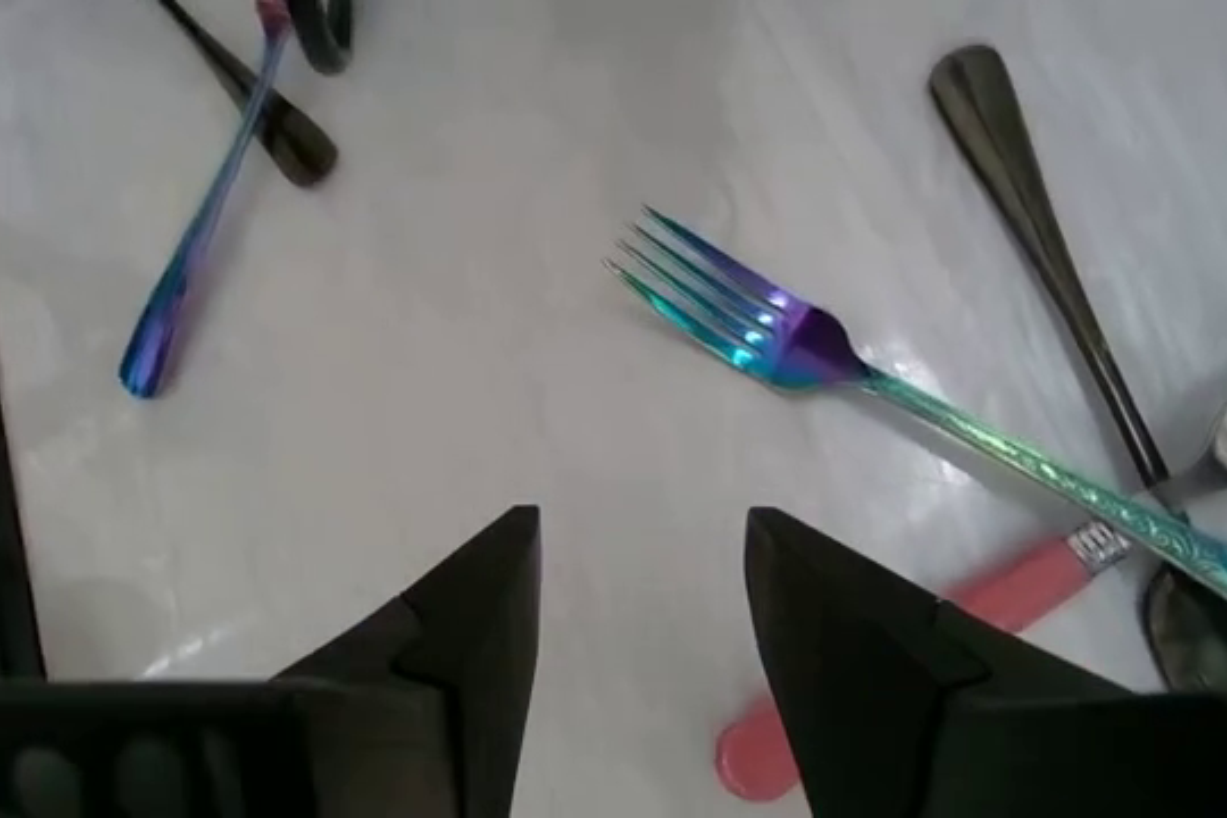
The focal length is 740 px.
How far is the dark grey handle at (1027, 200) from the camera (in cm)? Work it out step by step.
Physical span ≈ 12.3 cm
Edge pixels: (953, 51), (1166, 477)
Span in the image = √((1166 − 953)² + (477 − 51)²) = 476 px
Depth = focal length × physical span ÷ span in the image = 740 × 12.3 ÷ 476 = 19.1 cm
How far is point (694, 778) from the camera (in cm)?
18.8
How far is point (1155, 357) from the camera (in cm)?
18.0
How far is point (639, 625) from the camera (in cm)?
19.6
